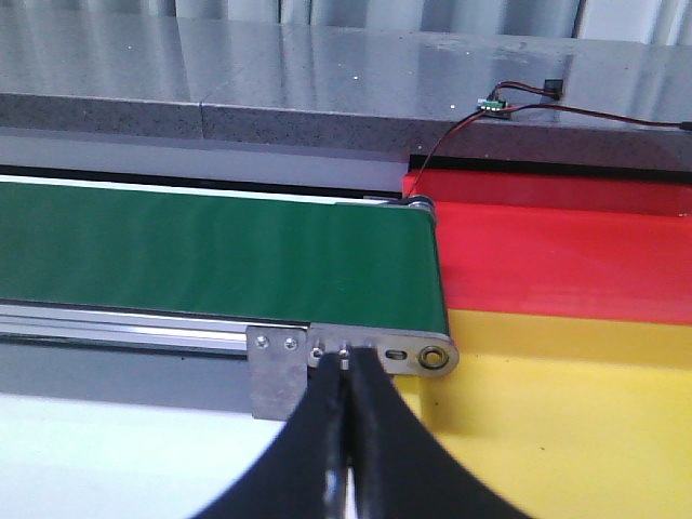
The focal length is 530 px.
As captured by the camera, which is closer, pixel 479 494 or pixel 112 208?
pixel 479 494

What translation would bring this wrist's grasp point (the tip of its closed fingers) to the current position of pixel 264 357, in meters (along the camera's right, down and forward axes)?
(-0.047, 0.030, 0.181)

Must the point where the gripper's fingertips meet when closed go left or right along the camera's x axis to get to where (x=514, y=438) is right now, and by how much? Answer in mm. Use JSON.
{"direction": "right", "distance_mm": 96}

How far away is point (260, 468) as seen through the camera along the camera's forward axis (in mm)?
72

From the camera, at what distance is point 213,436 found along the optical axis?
0.309 m

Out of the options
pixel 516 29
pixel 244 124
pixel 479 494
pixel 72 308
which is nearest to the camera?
pixel 479 494

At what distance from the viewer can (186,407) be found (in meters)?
0.327

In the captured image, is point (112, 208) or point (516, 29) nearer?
point (112, 208)

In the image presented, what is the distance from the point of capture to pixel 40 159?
612mm

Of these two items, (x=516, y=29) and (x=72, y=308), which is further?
(x=516, y=29)

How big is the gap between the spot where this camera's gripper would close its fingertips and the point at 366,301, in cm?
19.3

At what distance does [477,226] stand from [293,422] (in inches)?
18.82

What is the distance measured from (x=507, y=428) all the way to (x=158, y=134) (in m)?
0.448

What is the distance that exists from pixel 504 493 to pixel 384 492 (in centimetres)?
24.9

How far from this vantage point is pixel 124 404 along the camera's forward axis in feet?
1.072

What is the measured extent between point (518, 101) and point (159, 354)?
0.462 metres

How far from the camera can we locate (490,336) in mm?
372

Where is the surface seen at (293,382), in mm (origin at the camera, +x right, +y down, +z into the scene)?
(-28, 78, 306)

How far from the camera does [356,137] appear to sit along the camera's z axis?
0.550 metres

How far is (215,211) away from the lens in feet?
1.317

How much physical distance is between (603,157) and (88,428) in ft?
1.655

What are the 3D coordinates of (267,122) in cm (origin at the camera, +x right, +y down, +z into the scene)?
(-7.7, -12.9, 55.1)

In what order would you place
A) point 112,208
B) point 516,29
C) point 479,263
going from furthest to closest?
point 516,29 → point 479,263 → point 112,208

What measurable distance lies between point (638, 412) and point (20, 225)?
1.391ft

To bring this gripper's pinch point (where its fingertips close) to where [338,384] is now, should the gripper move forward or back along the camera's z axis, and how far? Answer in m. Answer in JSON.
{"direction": "back", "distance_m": 0.021}

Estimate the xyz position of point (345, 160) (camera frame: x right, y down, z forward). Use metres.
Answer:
(0.003, -0.095, 0.583)

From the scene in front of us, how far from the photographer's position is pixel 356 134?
54.8 cm
